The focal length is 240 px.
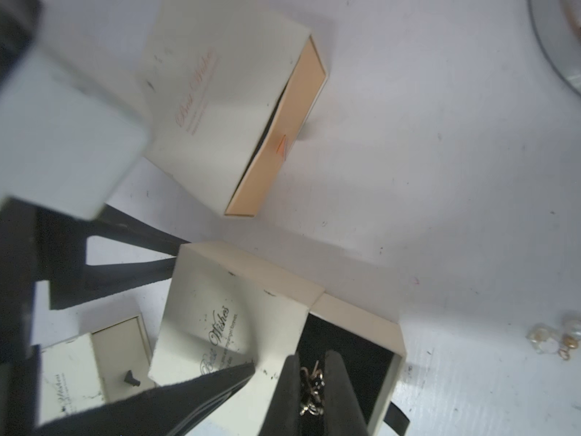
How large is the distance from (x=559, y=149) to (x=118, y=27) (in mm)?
290

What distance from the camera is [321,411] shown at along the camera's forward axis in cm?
11.2

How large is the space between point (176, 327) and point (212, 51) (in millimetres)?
138

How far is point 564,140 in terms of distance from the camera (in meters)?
0.116

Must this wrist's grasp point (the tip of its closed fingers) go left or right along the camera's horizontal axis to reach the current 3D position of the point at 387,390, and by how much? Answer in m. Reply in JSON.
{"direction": "right", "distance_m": 0.038}

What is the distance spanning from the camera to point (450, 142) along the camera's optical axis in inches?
5.05

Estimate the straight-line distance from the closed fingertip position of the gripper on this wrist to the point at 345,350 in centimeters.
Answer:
2.8

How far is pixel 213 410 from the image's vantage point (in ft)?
0.367

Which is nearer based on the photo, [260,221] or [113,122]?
[113,122]

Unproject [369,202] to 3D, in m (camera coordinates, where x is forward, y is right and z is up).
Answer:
(0.138, 0.045, 0.008)

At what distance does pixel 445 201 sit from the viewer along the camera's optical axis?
12.9cm

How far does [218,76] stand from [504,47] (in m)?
0.143

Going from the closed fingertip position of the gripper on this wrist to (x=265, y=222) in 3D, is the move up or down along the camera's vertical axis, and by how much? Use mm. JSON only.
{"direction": "up", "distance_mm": 50}

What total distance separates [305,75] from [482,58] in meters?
0.089

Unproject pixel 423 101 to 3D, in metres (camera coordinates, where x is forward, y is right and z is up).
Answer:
(0.132, 0.071, 0.058)

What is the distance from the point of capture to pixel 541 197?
11.8cm

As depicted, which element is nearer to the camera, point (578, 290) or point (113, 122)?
point (113, 122)

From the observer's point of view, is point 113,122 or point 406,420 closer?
point 113,122

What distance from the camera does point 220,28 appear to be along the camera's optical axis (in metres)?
0.126

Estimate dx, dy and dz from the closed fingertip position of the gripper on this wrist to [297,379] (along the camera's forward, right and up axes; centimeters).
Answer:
(-1.6, -0.3, 0.5)

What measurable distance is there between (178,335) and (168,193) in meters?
0.091

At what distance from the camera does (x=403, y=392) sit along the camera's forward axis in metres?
0.133

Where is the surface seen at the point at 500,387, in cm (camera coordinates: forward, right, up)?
(12.1, 10.6, -8.0)

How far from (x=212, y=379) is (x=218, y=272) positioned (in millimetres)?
45

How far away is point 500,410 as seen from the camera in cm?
12.1
